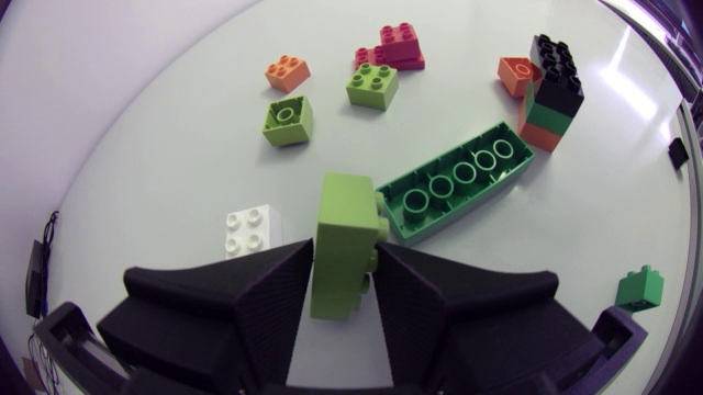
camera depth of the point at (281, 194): 17 centimetres
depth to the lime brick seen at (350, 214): 8 centimetres
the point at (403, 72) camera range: 20 centimetres
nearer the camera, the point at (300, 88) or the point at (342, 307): The point at (342, 307)
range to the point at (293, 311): 8 centimetres
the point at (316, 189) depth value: 16 centimetres
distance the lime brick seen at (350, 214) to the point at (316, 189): 8 centimetres
